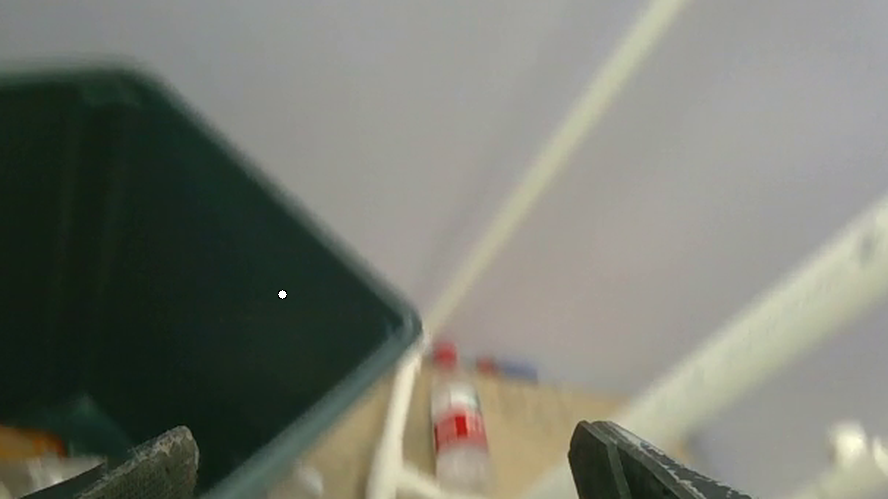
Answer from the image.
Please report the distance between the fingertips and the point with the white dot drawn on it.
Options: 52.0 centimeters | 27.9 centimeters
27.9 centimeters
